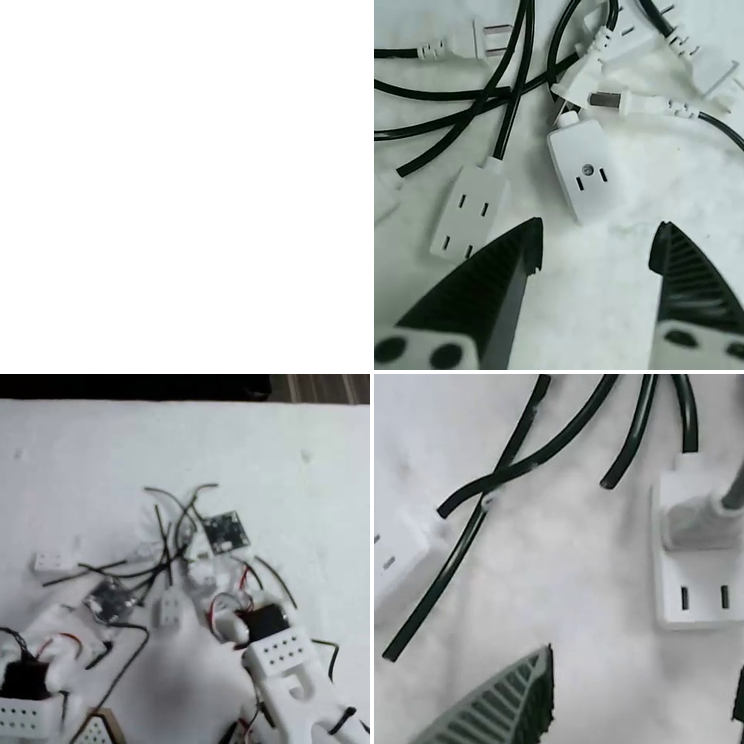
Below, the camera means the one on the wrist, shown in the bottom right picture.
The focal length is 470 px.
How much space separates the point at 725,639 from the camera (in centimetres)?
15.4

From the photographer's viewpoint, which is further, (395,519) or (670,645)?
(395,519)

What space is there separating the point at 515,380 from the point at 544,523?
58 millimetres

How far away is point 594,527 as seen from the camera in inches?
6.84

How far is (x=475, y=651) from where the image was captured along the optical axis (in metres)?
0.192

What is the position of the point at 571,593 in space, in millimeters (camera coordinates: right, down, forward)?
(5, 13, 176)

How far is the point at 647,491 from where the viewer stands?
16.7 cm

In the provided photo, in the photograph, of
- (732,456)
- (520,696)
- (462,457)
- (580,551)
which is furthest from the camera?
(462,457)

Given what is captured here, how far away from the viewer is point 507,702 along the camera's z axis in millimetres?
102

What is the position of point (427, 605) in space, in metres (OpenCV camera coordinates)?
(-0.049, 0.017, 0.177)

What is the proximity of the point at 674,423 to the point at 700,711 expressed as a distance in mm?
99

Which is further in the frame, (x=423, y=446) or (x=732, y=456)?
(x=423, y=446)

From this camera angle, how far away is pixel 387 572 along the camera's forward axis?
0.188 meters

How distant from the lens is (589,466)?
176mm

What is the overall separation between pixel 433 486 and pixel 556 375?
0.225ft

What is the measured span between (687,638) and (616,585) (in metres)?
0.031

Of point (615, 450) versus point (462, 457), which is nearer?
point (615, 450)

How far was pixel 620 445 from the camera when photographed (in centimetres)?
17.1

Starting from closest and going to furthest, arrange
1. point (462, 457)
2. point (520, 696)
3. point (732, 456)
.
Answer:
point (520, 696) → point (732, 456) → point (462, 457)

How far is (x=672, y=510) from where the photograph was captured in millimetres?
151

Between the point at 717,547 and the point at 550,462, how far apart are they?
72mm

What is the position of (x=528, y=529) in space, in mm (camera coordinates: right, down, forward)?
(-12, -12, 185)

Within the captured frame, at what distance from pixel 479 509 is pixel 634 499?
64 mm
